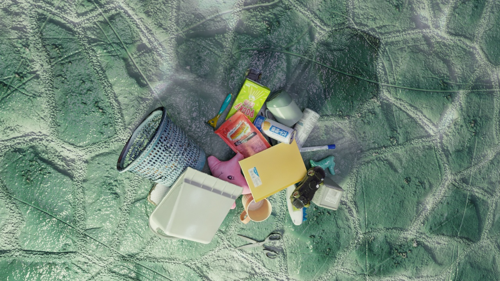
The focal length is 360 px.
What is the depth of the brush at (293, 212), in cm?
121.8
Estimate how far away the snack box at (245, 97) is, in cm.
115.0
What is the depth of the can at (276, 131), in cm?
116.0
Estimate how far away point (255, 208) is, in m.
1.161
